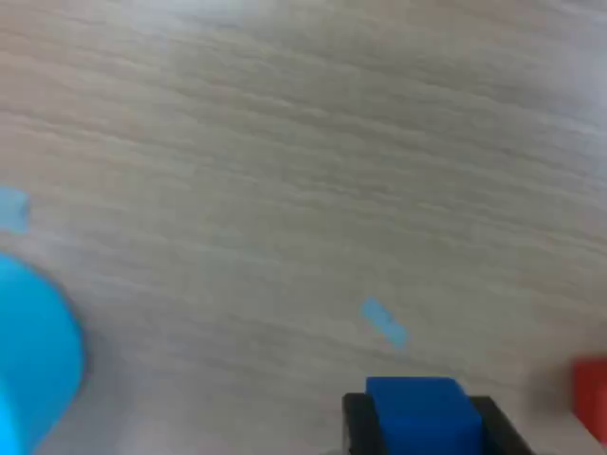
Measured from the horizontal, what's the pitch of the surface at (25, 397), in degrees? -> approximately 80°
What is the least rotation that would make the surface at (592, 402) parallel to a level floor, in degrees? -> approximately 89°
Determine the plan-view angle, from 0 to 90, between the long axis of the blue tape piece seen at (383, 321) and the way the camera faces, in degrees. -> approximately 43°
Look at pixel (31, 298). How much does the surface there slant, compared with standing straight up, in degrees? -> approximately 8°
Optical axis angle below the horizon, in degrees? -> approximately 75°
